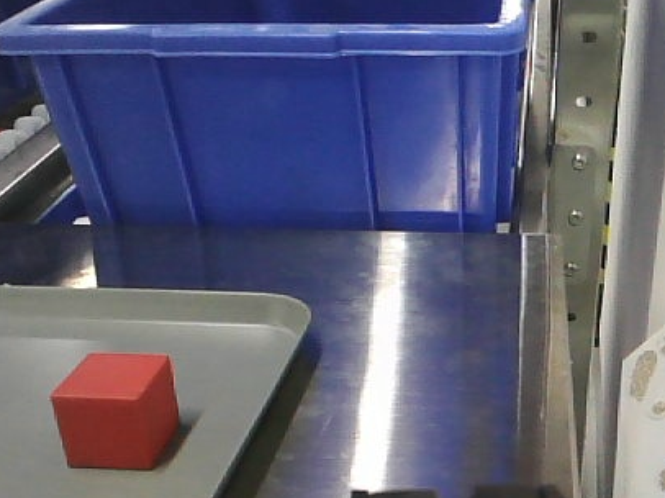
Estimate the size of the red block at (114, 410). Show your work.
Actual size ~ 4.7 cm
Edges: (114, 354), (114, 469)
Size in the image = 469 - 354 = 115 px
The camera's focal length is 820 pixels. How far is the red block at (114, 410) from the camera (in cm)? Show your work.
Distance = focal length * actual size / size in the image = 820 * 4.7 / 115 = 33.5 cm
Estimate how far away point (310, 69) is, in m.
0.52
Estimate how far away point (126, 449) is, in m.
0.33
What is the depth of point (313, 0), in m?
0.89
